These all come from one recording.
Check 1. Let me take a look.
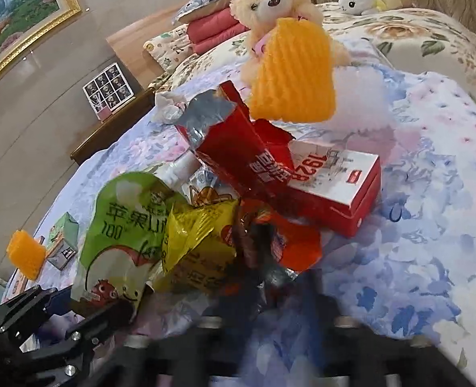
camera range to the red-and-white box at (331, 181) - 0.143 m
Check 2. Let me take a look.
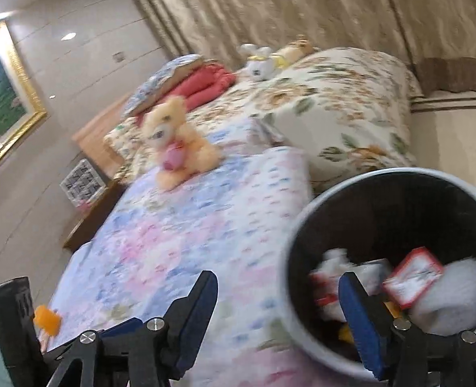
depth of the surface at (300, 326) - 0.160 m
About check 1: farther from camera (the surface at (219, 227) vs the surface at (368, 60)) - the surface at (368, 60)
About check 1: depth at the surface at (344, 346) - 0.063 m
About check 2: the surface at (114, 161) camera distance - 1.562 m
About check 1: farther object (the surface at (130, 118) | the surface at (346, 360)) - the surface at (130, 118)
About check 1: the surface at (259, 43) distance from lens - 0.353 m
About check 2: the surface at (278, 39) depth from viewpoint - 1.536 m
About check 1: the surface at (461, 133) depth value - 0.152 m
